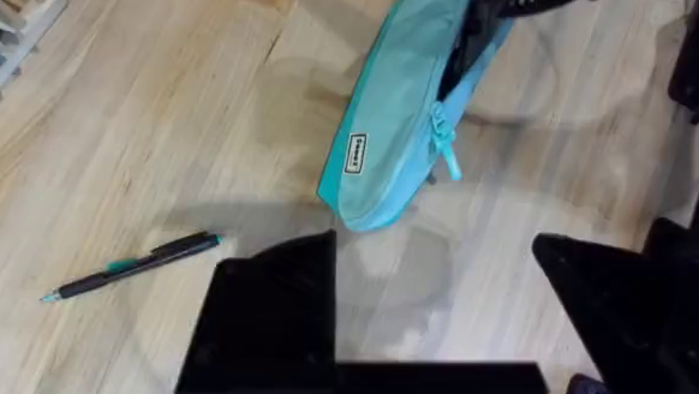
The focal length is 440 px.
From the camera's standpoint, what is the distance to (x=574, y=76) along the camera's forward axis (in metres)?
0.451

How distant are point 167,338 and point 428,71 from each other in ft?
0.974

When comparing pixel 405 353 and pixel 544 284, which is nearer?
pixel 405 353

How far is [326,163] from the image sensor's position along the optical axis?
38.8 centimetres

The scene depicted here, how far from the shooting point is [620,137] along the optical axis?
451mm

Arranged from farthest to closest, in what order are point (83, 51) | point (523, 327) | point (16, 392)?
point (523, 327) → point (83, 51) → point (16, 392)

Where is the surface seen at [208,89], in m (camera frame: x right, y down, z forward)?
(-0.125, -0.095, 0.386)

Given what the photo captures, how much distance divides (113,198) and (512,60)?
39.1cm

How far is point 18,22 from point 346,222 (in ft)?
1.009

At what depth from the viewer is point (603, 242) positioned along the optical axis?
1.422 feet

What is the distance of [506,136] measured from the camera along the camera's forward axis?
43.0cm

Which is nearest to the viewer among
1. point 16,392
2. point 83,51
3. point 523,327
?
point 16,392

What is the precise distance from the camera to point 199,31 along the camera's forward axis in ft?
1.282

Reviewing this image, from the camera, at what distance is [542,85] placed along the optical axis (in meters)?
0.443

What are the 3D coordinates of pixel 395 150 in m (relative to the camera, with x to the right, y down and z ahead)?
(0.035, -0.035, 0.329)

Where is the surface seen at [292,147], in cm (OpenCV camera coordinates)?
(-5.1, -4.5, 39.2)

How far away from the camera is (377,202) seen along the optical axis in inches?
13.11

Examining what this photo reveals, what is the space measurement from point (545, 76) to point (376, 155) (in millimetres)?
221

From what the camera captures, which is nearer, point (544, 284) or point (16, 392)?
point (16, 392)

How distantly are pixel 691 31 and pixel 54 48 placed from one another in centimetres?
62.3

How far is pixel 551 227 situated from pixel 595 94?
14.6cm

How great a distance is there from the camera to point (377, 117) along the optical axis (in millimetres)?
348
